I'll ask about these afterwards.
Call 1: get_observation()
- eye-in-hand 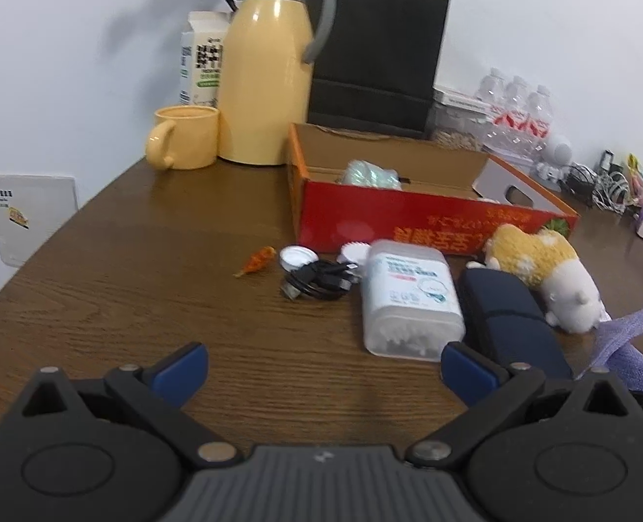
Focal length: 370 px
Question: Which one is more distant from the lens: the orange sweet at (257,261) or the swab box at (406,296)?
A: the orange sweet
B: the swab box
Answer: A

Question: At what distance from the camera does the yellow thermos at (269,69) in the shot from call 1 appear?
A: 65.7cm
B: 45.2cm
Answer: B

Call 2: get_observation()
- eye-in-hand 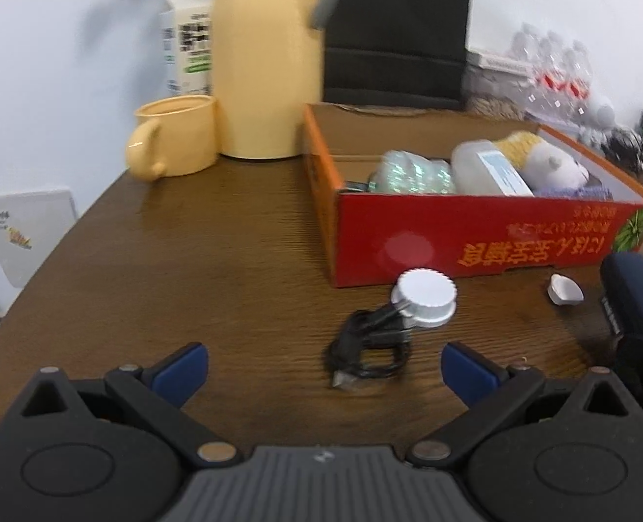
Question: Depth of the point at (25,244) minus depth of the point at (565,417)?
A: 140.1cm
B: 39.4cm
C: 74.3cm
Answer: C

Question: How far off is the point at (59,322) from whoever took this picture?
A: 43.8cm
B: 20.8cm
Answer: B

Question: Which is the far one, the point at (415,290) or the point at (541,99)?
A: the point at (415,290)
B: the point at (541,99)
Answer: B

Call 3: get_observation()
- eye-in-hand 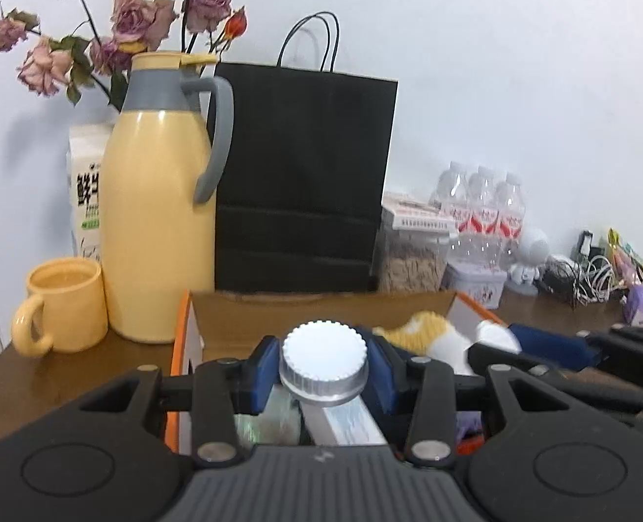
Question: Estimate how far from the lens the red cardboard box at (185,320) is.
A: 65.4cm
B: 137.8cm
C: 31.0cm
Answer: C

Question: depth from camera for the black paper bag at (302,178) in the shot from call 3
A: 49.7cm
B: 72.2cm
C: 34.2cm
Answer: A

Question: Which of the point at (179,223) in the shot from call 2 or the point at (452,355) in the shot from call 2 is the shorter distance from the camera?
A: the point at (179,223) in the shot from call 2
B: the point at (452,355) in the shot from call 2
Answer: B

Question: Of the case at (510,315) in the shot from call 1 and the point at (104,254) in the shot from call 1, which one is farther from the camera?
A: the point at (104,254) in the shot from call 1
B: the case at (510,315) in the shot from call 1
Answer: A

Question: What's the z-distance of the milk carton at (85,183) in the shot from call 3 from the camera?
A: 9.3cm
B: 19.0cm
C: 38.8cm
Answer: C

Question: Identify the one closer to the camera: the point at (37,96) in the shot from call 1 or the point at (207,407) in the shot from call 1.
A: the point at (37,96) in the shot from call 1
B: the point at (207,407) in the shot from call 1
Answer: B

